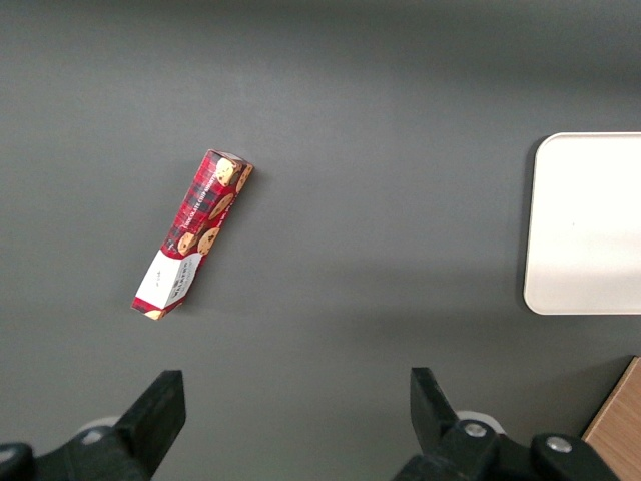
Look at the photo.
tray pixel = (591, 220)
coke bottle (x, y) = Can't see any coke bottle
